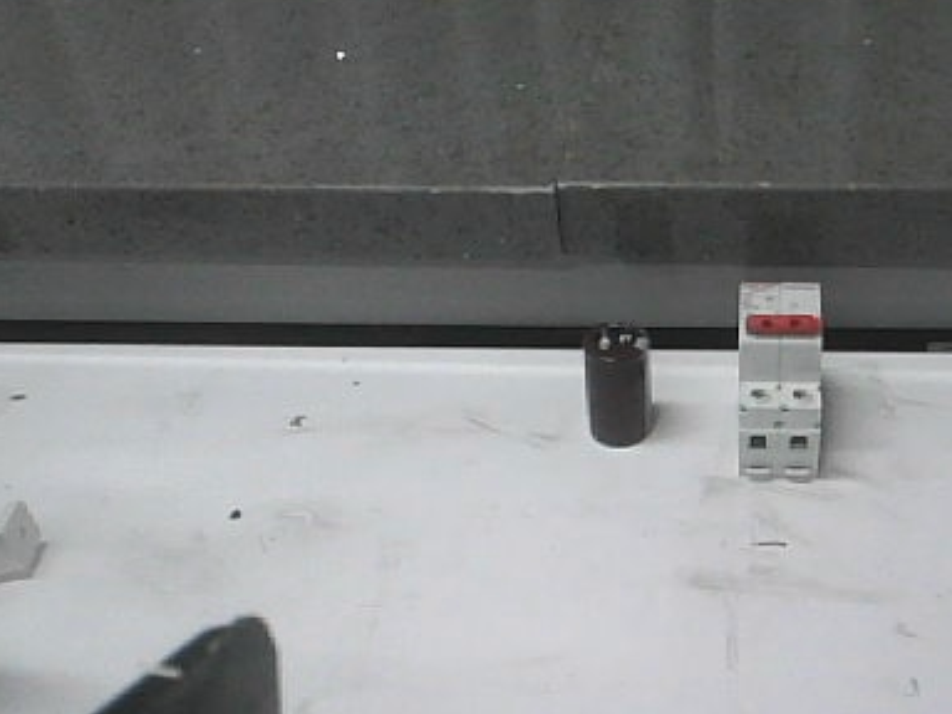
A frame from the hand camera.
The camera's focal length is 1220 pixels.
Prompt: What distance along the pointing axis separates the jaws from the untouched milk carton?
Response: No untouched milk carton in this image

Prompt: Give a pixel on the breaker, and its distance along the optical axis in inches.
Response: (x=779, y=380), 20.9 in

